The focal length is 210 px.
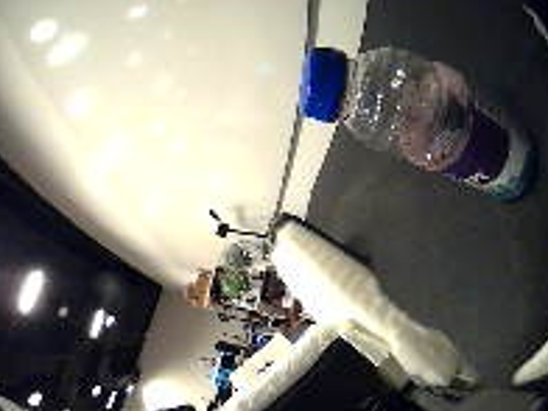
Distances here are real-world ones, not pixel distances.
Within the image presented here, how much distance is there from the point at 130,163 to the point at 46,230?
2828 mm

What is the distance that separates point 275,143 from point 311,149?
150 millimetres

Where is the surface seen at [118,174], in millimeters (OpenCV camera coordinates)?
(-1016, -221, 1188)

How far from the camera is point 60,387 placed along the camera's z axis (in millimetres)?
1850

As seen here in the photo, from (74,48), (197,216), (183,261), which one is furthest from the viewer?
(183,261)

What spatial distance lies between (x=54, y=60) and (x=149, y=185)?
0.946m

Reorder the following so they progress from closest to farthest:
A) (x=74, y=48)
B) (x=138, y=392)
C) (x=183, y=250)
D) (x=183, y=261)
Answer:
(x=74, y=48), (x=183, y=250), (x=183, y=261), (x=138, y=392)

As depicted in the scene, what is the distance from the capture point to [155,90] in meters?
0.691

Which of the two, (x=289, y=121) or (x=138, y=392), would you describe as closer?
(x=289, y=121)

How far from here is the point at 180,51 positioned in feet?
1.855

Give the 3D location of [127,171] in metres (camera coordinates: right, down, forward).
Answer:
(-0.916, -0.228, 1.155)

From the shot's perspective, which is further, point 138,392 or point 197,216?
point 138,392

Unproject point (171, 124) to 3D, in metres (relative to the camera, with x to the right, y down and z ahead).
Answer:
(-0.426, -0.365, 0.839)

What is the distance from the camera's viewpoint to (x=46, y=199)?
180.6cm

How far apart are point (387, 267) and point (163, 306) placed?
22.708 ft

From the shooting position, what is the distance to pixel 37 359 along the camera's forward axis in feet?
5.200

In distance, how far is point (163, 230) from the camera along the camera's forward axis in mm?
1881

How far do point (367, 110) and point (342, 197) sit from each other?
21.71 inches

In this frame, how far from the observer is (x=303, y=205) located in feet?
4.092

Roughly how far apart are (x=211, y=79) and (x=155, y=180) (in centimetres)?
81.9

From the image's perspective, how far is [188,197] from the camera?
1336 mm

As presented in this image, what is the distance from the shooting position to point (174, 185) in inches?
48.80
